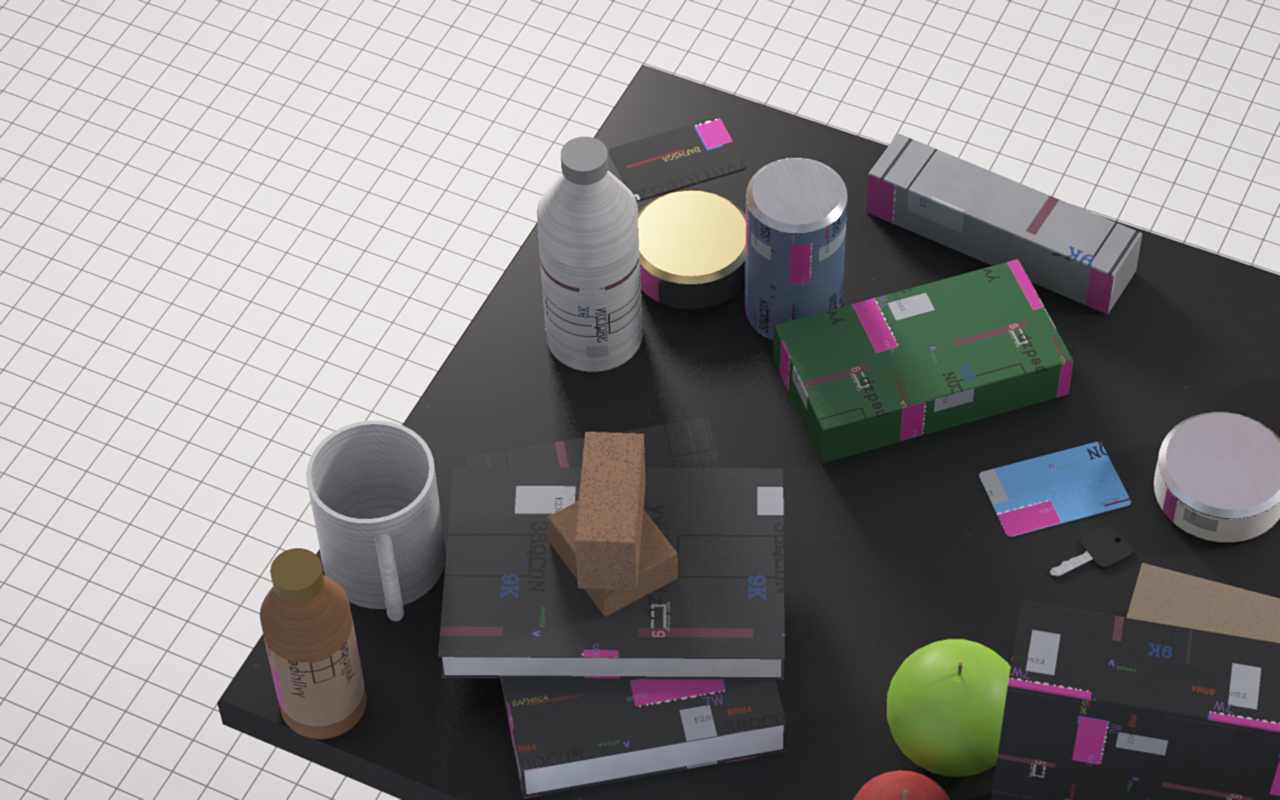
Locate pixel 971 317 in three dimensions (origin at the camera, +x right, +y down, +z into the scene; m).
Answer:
(0.221, -0.055, 1.918)

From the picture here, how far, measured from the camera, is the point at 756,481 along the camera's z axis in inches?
71.47

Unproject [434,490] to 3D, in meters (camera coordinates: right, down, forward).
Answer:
(-0.127, 0.056, 1.787)

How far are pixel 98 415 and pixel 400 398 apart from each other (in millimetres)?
301

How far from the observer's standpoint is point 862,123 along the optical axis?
309.4 centimetres

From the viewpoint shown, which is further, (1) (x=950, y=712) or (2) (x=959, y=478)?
(2) (x=959, y=478)

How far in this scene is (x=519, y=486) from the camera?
1817 mm

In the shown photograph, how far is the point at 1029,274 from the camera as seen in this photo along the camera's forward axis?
1.979m

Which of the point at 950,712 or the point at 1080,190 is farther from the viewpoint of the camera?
the point at 1080,190

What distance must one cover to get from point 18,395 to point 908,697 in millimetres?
1433

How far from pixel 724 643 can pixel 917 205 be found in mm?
402

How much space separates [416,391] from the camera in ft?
9.461

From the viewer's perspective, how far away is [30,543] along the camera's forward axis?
2.780 metres

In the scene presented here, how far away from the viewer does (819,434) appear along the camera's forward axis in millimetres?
1876

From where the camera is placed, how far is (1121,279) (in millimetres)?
1958

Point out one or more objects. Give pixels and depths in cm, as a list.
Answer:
- box (921,360): 189.7 cm

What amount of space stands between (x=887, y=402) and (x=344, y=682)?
15.88 inches

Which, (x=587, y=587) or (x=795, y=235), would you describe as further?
(x=795, y=235)
